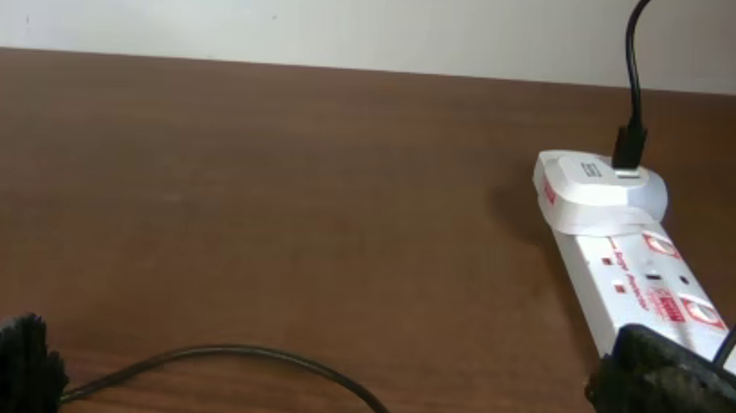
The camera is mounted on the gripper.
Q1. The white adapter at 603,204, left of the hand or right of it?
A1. right

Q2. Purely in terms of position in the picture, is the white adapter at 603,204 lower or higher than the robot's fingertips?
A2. higher

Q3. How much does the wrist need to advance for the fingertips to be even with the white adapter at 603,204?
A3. about 22.6 centimetres

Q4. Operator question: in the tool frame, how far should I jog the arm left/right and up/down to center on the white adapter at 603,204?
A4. right: 15.9 centimetres; down: 11.1 centimetres

